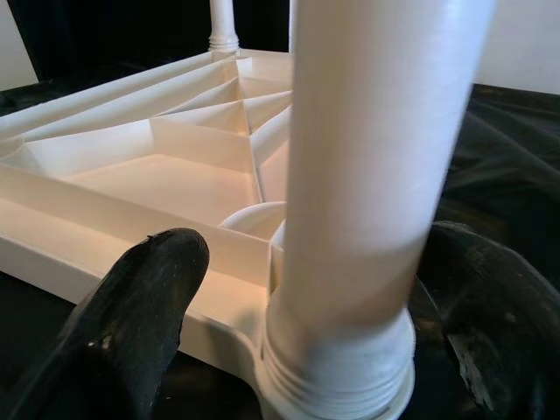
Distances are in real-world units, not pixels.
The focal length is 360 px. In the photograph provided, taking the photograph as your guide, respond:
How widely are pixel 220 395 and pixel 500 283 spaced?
4.20 inches

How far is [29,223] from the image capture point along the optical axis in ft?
0.597

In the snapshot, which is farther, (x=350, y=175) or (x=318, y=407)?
(x=318, y=407)

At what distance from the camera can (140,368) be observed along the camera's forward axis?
2.53 inches

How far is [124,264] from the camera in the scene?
0.238 ft

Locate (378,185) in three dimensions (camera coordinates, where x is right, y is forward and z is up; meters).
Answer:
(0.018, 0.065, 0.004)

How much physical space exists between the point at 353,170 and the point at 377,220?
11mm

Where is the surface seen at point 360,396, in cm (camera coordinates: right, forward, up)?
(2.1, 9.0, -4.8)

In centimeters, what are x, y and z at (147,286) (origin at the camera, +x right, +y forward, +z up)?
(-2.6, 6.8, -1.6)

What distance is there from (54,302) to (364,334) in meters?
0.151

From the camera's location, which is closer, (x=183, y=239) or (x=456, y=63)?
(x=456, y=63)

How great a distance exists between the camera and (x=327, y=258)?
0.075m

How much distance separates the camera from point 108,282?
0.068 meters

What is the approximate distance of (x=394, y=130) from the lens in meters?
0.061

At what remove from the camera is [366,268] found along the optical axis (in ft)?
0.241

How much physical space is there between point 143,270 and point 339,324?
0.045 metres

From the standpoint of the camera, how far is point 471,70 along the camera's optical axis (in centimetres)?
6.5

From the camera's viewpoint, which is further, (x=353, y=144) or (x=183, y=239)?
(x=183, y=239)

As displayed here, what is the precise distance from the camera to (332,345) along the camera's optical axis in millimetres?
84
